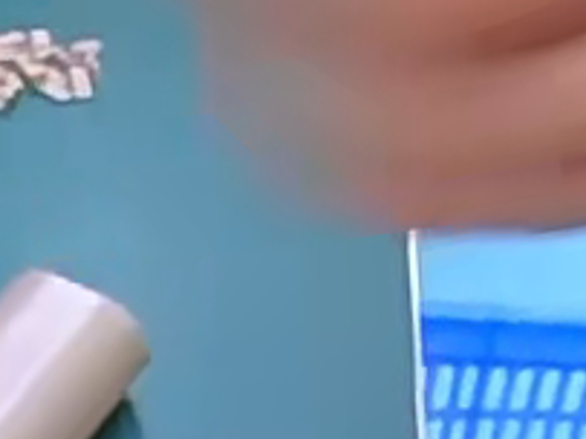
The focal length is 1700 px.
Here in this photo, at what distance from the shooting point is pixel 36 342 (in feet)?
1.04

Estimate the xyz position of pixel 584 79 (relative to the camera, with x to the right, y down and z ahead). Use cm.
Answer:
(2.8, -1.3, 17.1)

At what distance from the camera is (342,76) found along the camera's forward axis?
0.562 ft

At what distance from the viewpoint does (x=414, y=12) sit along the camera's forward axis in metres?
0.17

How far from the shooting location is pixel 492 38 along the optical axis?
0.17 meters

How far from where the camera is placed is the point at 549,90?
0.562 feet

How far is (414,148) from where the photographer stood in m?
0.18

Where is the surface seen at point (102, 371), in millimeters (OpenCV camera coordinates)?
(-36, 29, 322)

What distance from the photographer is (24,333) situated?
0.32 m

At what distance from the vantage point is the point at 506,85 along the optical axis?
0.17m

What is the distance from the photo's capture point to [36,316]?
323 mm
